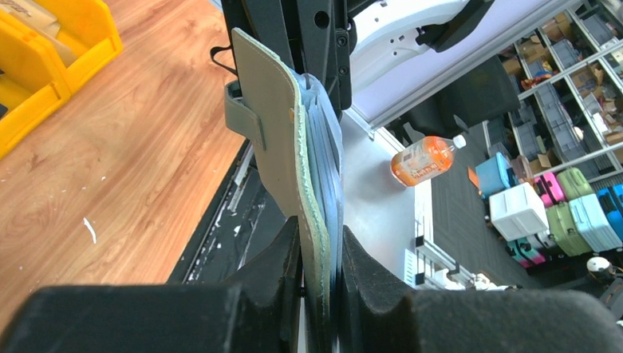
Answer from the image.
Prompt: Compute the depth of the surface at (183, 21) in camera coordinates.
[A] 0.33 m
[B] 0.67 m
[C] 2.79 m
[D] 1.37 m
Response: B

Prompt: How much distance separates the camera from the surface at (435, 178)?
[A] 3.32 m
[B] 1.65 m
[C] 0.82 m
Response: A

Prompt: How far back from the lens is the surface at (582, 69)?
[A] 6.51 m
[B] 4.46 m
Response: B

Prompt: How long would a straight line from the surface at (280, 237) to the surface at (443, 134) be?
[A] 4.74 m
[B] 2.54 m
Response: B

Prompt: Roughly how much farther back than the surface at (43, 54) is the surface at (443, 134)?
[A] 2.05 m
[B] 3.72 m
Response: A

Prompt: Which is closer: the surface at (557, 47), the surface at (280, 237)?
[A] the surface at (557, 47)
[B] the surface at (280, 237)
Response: B

